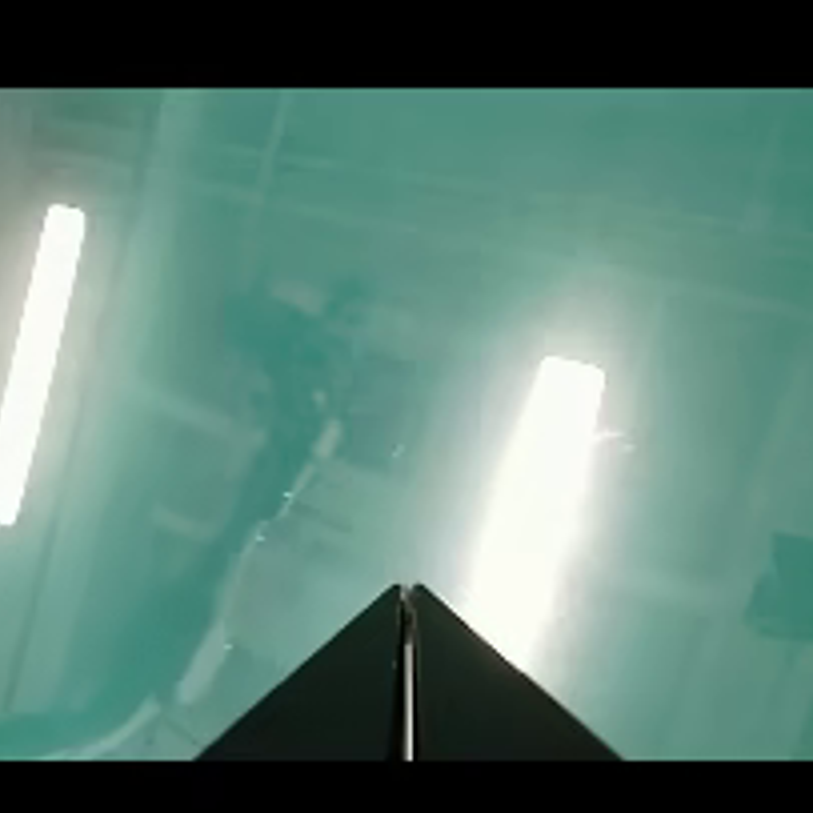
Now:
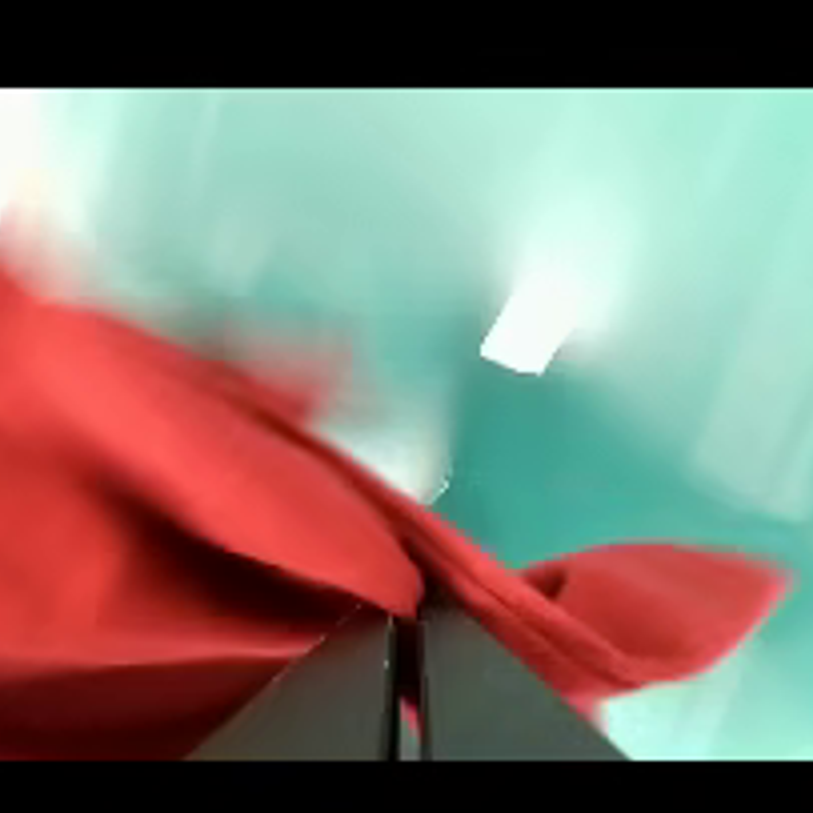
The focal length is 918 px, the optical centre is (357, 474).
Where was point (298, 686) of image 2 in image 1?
on the gripper
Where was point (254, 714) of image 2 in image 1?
on the gripper
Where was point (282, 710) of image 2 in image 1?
on the gripper
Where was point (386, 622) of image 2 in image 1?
on the gripper
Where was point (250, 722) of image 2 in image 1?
on the gripper
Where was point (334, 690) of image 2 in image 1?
on the gripper
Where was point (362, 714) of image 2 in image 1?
on the gripper
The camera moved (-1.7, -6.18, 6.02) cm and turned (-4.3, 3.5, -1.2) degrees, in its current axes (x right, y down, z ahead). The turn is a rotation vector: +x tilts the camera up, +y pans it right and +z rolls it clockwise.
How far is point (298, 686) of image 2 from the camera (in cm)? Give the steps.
Same point in image 1: it moves with the camera, so can't triangulate
Estimated depth: about 12.2 cm
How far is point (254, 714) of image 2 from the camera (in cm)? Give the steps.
Same point in image 1: it moves with the camera, so can't triangulate
Estimated depth: about 11.5 cm
